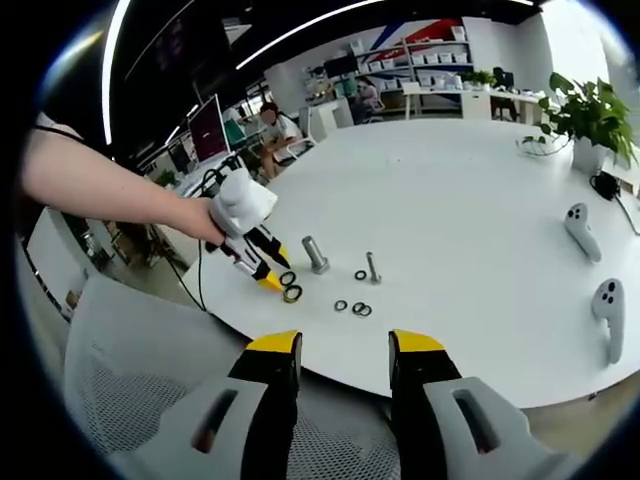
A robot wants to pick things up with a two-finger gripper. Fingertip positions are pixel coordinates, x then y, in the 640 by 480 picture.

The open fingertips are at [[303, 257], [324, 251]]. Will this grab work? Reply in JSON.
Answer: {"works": true}

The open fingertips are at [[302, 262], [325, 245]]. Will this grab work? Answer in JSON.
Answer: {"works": true}

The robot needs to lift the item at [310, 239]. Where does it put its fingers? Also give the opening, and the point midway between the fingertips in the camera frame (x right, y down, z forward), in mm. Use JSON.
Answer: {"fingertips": [[298, 257], [330, 249]], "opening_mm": 55, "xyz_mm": [-35, 22, 344]}

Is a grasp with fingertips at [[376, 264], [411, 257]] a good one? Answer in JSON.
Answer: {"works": false, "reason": "finger_hits_object"}

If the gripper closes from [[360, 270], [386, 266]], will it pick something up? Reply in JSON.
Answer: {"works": true}

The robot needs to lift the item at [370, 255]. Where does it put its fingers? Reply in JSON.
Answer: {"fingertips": [[363, 271], [383, 266]]}

